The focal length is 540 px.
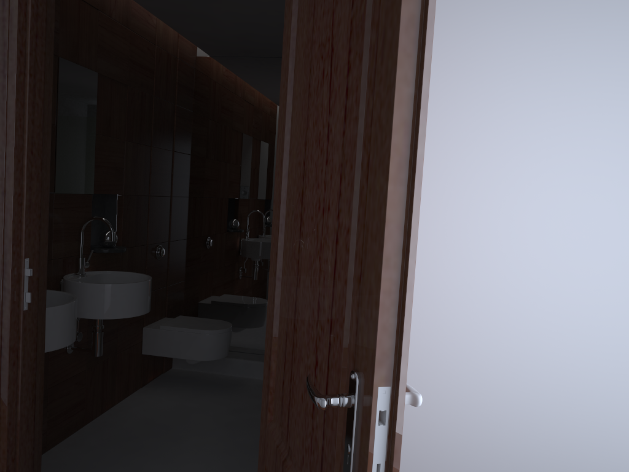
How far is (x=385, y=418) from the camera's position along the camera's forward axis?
62cm

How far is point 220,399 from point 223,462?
0.82 meters

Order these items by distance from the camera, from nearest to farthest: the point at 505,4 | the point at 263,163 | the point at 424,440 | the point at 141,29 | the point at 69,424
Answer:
1. the point at 505,4
2. the point at 424,440
3. the point at 69,424
4. the point at 141,29
5. the point at 263,163

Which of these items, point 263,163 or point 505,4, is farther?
point 263,163

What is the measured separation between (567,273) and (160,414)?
267 centimetres

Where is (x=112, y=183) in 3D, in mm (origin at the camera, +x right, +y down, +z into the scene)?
(-1143, -297, 3076)

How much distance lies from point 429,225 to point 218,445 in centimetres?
212

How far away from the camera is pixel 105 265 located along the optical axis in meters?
3.08

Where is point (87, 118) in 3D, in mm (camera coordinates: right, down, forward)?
(-1163, -603, 2792)

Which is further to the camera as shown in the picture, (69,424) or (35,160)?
(69,424)

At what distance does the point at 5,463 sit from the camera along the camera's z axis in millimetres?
1420

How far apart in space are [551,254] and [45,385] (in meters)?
2.41

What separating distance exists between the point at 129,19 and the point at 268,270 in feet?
6.21

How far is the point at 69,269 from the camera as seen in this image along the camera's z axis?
274cm

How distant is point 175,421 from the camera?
3.13 m

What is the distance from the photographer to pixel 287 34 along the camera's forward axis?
3.84 ft

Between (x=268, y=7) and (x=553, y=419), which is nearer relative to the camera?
(x=553, y=419)

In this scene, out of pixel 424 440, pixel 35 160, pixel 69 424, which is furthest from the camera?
pixel 69 424

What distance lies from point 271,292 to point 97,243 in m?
2.28

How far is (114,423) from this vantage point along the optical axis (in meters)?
3.05

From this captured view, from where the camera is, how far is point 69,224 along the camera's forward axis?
2.72 meters

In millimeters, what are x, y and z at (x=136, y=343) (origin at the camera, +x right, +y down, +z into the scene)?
(-1143, 689, 3500)

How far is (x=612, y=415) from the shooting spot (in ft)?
3.92
